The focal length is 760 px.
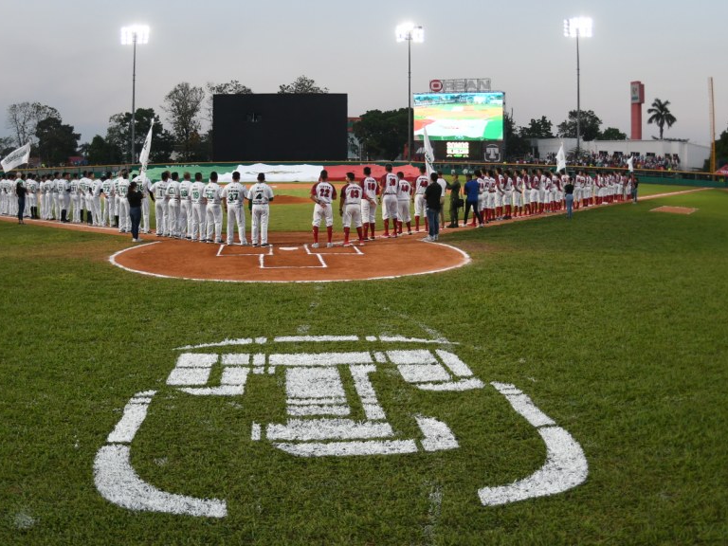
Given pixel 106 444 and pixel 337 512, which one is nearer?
pixel 337 512

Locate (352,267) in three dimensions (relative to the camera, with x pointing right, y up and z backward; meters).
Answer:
(-0.26, 0.11, -16.68)

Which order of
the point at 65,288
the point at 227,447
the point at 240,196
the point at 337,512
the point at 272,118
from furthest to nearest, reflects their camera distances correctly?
the point at 272,118 > the point at 240,196 > the point at 65,288 > the point at 227,447 > the point at 337,512

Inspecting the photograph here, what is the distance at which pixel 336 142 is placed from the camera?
61284 millimetres

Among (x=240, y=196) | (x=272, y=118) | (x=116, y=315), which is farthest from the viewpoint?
(x=272, y=118)

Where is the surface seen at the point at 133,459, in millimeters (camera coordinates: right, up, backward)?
(-1900, -1534, -6163)

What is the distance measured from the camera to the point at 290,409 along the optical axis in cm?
746

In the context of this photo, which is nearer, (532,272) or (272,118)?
(532,272)

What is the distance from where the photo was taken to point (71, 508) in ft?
17.4

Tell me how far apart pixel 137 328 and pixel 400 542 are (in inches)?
269

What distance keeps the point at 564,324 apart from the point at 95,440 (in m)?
7.01

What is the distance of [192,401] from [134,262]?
10.9 m

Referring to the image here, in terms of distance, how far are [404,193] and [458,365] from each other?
14500mm

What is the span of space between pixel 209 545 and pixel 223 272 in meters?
11.6

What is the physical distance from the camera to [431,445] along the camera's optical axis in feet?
21.6

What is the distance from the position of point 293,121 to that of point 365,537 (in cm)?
5786

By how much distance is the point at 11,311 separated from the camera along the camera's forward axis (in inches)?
472

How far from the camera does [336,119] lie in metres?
60.7

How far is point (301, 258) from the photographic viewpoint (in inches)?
716

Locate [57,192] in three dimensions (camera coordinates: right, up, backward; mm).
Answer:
(-12631, 3303, -30679)

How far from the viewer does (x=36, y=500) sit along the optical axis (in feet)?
17.7

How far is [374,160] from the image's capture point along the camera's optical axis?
213 feet

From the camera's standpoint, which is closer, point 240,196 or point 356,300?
point 356,300
